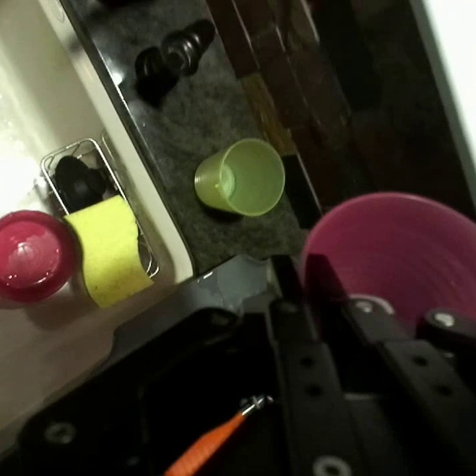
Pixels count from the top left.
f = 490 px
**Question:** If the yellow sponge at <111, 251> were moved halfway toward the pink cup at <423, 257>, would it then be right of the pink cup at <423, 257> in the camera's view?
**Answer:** no

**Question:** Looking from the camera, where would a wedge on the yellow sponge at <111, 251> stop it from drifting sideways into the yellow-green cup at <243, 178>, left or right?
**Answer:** right

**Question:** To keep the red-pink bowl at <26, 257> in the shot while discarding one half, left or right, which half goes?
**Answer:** right

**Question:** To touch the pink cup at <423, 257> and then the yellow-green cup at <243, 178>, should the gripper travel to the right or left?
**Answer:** left

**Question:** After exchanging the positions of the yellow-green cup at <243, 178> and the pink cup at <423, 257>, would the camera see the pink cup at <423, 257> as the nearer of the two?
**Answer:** no

